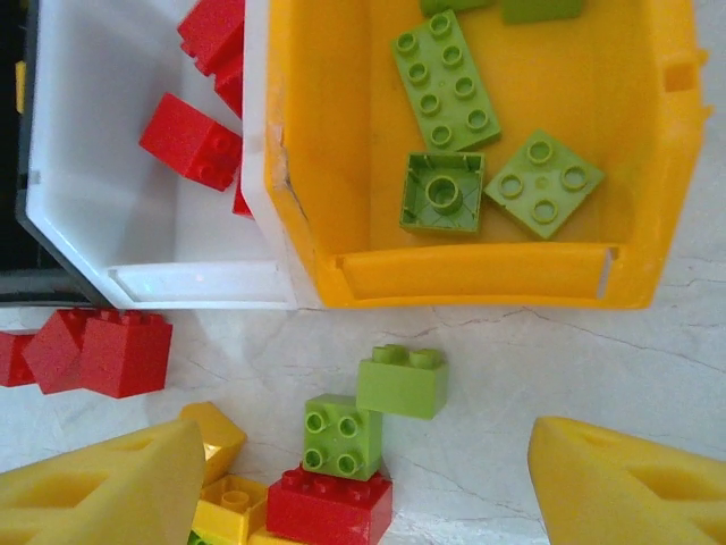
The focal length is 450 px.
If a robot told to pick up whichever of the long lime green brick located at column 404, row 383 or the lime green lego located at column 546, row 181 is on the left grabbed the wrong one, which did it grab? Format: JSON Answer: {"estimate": "the lime green lego"}
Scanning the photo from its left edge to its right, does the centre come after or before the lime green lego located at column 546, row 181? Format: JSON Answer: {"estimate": "before"}
